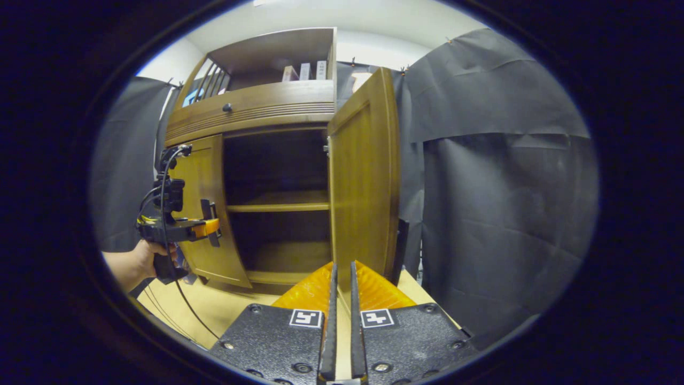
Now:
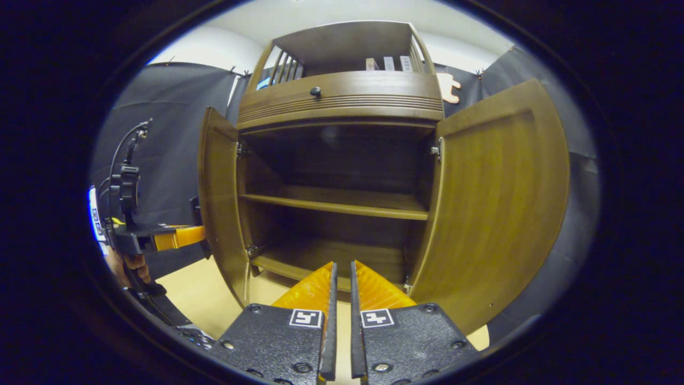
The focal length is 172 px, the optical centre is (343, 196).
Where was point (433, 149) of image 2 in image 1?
[325, 148]
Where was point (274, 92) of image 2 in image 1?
[196, 109]
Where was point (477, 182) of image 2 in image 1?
[348, 171]
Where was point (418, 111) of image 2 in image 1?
[310, 116]
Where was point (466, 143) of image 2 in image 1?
[341, 138]
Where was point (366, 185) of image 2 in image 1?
[282, 186]
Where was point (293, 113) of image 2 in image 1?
[209, 128]
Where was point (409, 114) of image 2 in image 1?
[301, 120]
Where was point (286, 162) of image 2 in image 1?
hidden
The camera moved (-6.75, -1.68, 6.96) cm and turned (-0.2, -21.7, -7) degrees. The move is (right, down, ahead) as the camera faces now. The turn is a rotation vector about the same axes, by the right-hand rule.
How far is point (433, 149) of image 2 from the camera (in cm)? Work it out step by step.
In image 1: (325, 148)
Lens distortion: too large to triangulate
Depth by eye ≈ 31.3 cm
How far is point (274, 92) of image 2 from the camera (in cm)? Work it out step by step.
In image 1: (196, 109)
Lens distortion: too large to triangulate
Depth by eye ≈ 36.9 cm
